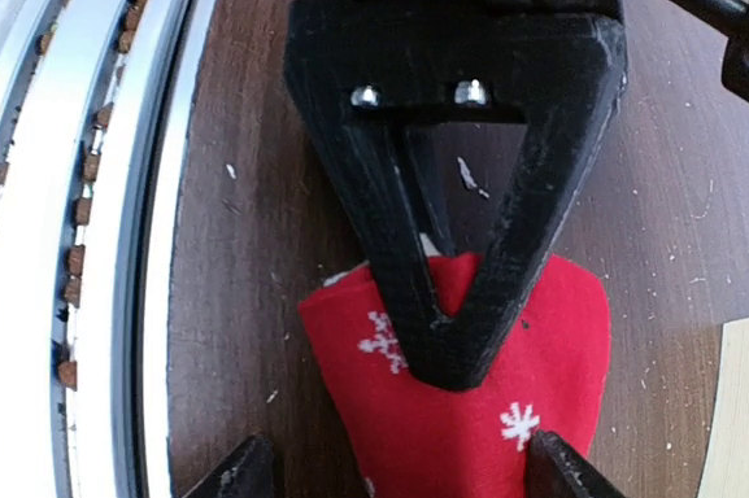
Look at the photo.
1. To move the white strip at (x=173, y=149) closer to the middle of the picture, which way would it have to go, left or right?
Right.
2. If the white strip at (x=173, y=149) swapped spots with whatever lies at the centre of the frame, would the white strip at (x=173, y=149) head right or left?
Right.
